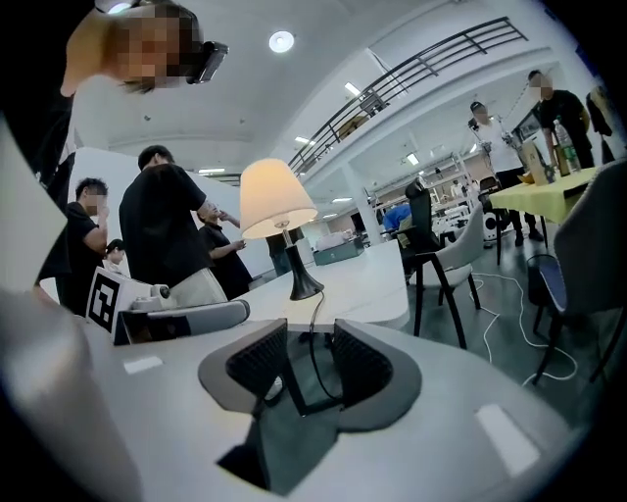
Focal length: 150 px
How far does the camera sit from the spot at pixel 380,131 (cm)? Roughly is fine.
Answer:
240cm
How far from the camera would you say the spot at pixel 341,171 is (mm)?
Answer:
3398mm
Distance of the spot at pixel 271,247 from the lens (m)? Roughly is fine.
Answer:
1.28m
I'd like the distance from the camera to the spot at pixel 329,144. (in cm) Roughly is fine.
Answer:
332cm
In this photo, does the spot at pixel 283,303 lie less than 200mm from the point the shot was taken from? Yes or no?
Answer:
No
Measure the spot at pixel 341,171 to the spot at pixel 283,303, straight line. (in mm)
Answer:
3727mm
